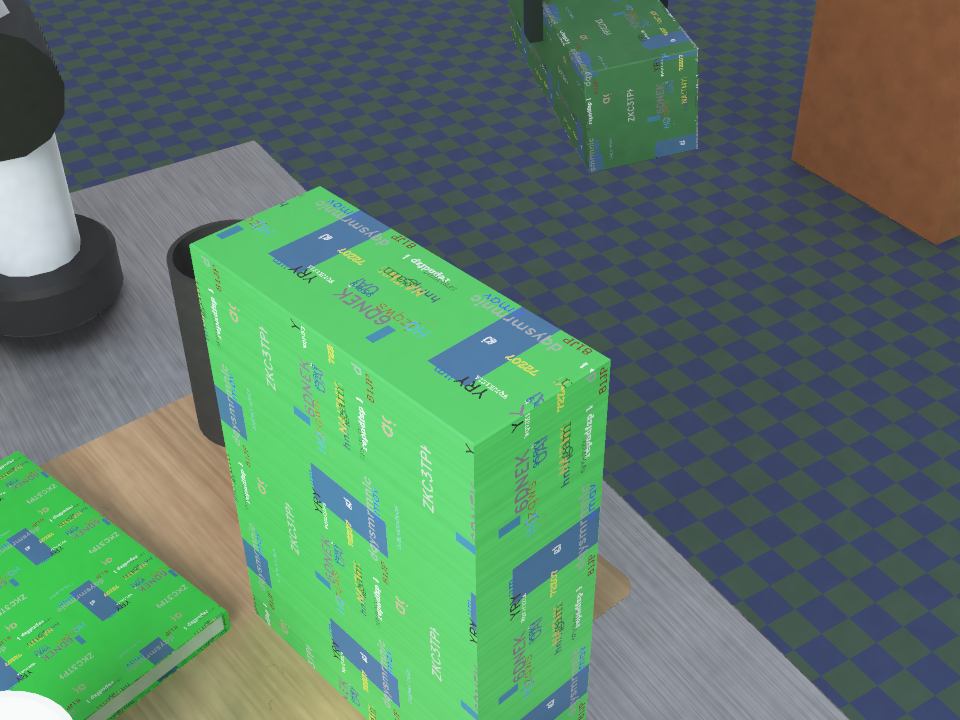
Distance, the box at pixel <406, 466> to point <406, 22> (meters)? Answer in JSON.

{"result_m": 3.10}

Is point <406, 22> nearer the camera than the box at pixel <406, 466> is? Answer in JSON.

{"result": false}

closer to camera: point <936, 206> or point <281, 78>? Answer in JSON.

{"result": "point <936, 206>"}

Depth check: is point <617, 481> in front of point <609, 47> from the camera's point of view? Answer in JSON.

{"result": false}

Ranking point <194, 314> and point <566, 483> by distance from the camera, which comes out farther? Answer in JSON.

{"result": "point <194, 314>"}

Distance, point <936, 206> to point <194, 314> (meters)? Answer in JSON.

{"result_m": 2.09}

